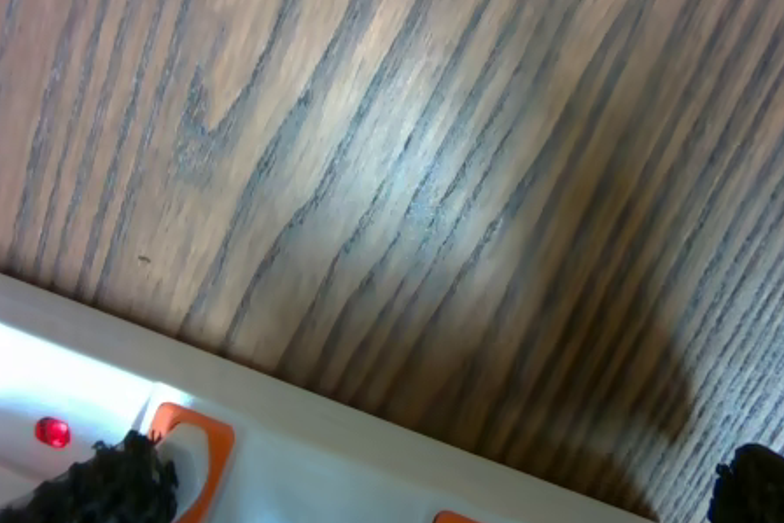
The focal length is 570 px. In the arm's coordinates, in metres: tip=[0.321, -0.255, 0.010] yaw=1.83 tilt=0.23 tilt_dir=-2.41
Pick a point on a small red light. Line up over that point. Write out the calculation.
Small red light: pixel (53, 431)
Where the gripper would land: (466, 412)
Offset right in the picture ≈ -0.073 m
Offset up in the picture ≈ 0.003 m
Picture right, in the arm's axes = (cos(yaw), sin(yaw)) = (cos(1.83), sin(1.83)) = (-0.256, 0.967)
Picture up, in the arm's axes = (-sin(yaw), cos(yaw)) = (-0.967, -0.256)
Move = offset right * picture right + offset up * picture up = -0.073 * (-0.256, 0.967) + 0.003 * (-0.967, -0.256) = (0.016, -0.071) m
Goal = tip + move = (0.321, -0.255) + (0.016, -0.071) = (0.337, -0.326) m
Distance to move = sqrt(0.016^2 + (-0.071)^2) = 0.073 m
Lined up already (within 0.02 m)? 0.073 >= 0.02, so no
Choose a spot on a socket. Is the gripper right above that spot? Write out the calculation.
Socket: pixel (336, 494)
Where the gripper would land: (466, 412)
Offset right in the picture ≈ -0.020 m
Offset up in the picture ≈ -0.007 m
Picture right, in the arm's axes = (cos(yaw), sin(yaw)) = (cos(1.83), sin(1.83)) = (-0.256, 0.967)
Picture up, in the arm's axes = (-sin(yaw), cos(yaw)) = (-0.967, -0.256)
Move = offset right * picture right + offset up * picture up = -0.020 * (-0.256, 0.967) + (-0.007) * (-0.967, -0.256) = (0.012, -0.018) m
Goal = tip + move = (0.321, -0.255) + (0.012, -0.018) = (0.333, -0.273) m
Distance to move = sqrt(0.012^2 + (-0.018)^2) = 0.022 m
Lined up (within 0.02 m)? 0.022 >= 0.02, so no
